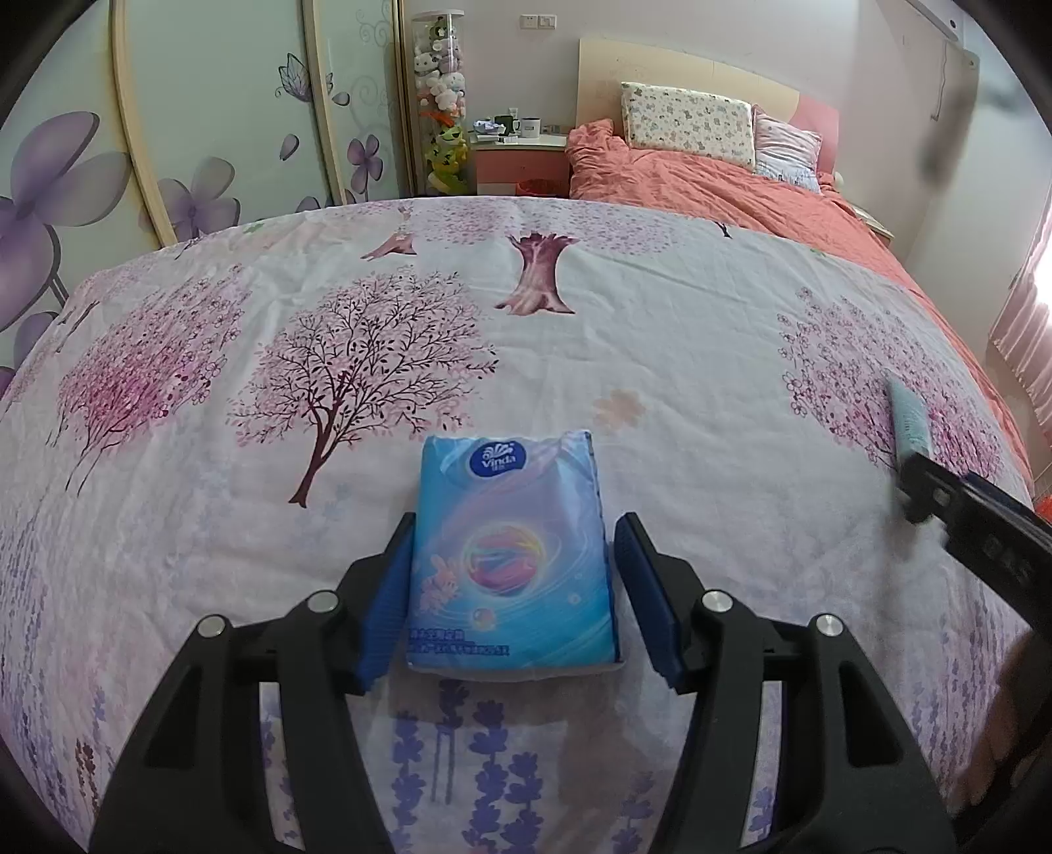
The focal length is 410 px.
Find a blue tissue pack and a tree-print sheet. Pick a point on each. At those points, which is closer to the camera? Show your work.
Blue tissue pack: pixel (509, 588), depth ≈ 9.5 cm
Tree-print sheet: pixel (214, 428), depth ≈ 14.8 cm
Compare the depths: 9.5 < 14.8
Closer: blue tissue pack
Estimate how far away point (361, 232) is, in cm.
26.4
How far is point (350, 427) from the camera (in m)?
0.150
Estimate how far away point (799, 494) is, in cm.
13.4
